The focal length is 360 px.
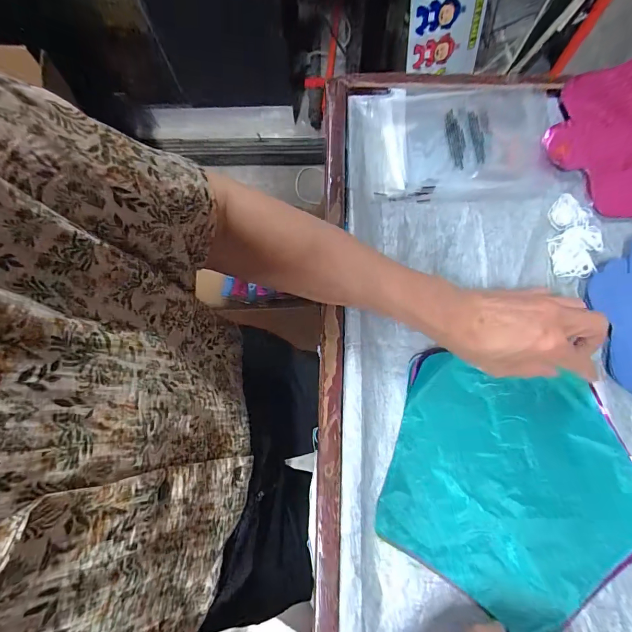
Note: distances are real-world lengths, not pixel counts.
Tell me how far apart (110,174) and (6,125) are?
49mm

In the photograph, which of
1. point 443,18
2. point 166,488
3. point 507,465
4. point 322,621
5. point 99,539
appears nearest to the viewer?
point 99,539

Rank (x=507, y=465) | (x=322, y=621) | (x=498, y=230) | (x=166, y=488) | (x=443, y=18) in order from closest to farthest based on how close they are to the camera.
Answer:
(x=166, y=488) → (x=322, y=621) → (x=507, y=465) → (x=498, y=230) → (x=443, y=18)

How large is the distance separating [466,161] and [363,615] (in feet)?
1.525

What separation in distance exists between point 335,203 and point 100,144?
0.232 meters

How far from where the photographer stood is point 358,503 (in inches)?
12.52

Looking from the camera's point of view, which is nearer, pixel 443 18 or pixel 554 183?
pixel 554 183

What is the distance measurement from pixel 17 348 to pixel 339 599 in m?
0.301

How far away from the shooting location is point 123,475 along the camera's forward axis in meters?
0.211

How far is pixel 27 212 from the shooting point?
0.178 meters

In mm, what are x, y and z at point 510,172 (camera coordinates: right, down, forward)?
(225, -166, 416)

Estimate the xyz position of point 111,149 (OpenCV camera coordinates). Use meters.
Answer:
(-0.123, -0.101, 0.217)

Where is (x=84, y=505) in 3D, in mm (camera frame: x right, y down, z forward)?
(-122, 100, 190)

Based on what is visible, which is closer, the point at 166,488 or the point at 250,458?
the point at 166,488

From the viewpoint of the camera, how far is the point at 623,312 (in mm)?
364

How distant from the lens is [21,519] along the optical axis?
0.156 m

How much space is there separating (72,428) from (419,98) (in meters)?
0.480

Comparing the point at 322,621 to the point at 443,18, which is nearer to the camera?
the point at 322,621

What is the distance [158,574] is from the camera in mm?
236

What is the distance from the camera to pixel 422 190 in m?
0.407

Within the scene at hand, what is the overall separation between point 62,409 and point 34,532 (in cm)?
5.6

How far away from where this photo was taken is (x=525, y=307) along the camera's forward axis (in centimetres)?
30.2

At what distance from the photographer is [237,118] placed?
1.127 metres
